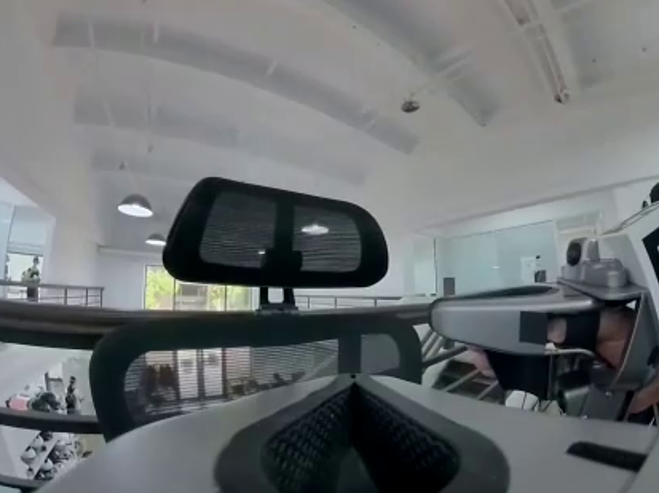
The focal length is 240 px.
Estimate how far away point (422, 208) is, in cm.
415.9
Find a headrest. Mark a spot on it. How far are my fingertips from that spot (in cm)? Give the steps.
Where the fingertips would meet: at (367, 365), depth ≈ 11.0 cm
Headrest: at (276, 235), depth ≈ 39.1 cm
Forward = object depth - fingertip depth = 39.1 - 11.0 = 28.1 cm
Right of the fingertips ≈ -13.2 cm
Down from the fingertips ≈ -8.6 cm
Distance = √(forward² + right² + down²) = √(28.1² + (-13.2)² + (-8.6)²) = 32.2 cm
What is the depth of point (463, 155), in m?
3.49
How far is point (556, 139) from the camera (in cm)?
243.6
